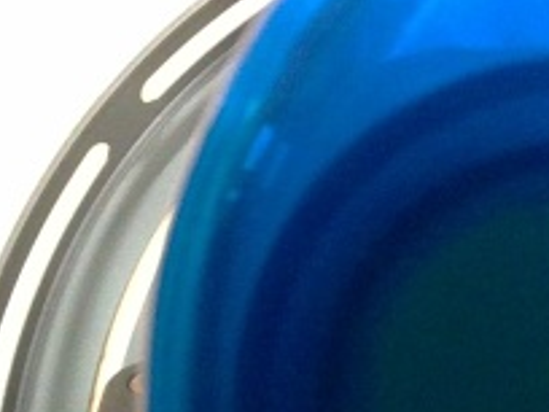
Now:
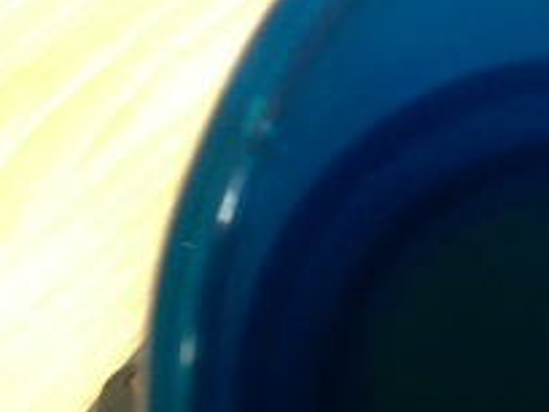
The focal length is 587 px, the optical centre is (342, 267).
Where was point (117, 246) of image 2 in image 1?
[38, 102]
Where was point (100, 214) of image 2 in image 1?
[20, 78]
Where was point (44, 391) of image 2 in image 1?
out of view
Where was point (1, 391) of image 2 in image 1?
out of view
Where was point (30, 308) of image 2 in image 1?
out of view
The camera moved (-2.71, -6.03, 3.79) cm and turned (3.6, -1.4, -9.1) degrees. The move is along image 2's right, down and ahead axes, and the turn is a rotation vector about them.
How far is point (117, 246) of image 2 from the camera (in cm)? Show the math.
Match in image 1: (38, 102)
Lens distortion: small
With the camera's turn undone = (38, 102) rotated by (-3.6, 1.4, 9.1) degrees = (87, 99)
Shift in y = 99 - 246 = -147 px
Pixels from centre = 99 - 267 = -168 px
Depth = (focal length * move down - pixels from centre * move ahead) / shift = (587 * (-6.03) - (-168) * 3.79) / (-147) = (-3539.61 - (-636.72)) / (-147) = -2902.89 / (-147) = 19.7 cm
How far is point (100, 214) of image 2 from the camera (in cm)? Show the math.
Match in image 1: (20, 78)
Lens distortion: small
With the camera's turn undone = (20, 78) rotated by (-3.6, 1.4, 9.1) degrees = (74, 74)
Shift in y = 74 - 214 = -140 px
Pixels from centre = 74 - 267 = -193 px
Depth = (focal length * move down - pixels from centre * move ahead) / shift = (587 * (-6.03) - (-193) * 3.79) / (-140) = (-3539.61 - (-731.47)) / (-140) = -2808.14 / (-140) = 20.1 cm
